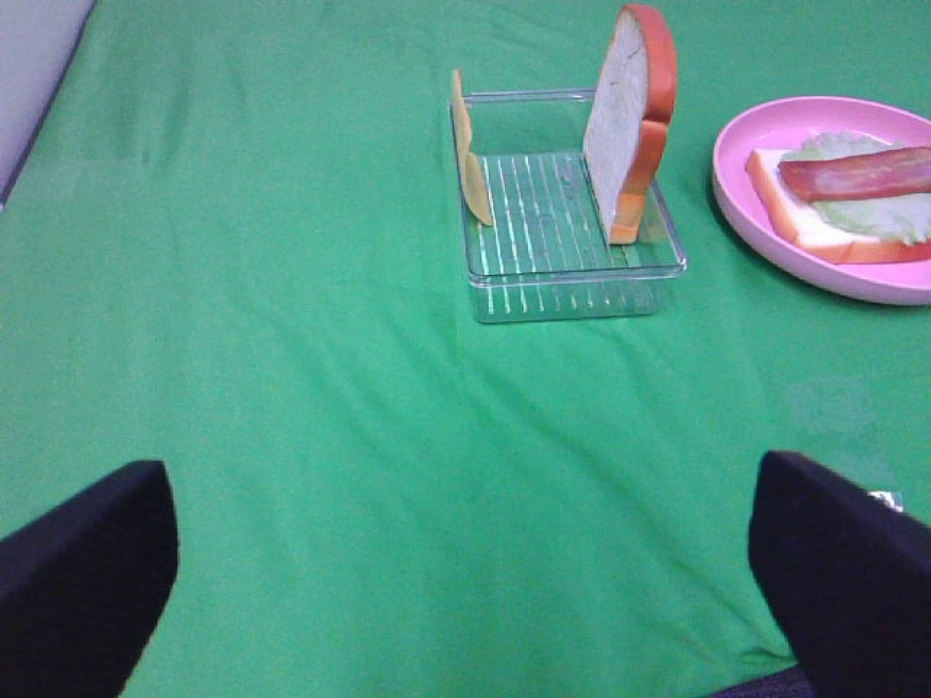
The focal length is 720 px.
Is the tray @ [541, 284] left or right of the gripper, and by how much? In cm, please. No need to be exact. right 5 cm
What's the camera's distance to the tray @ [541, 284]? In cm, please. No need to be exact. 44 cm
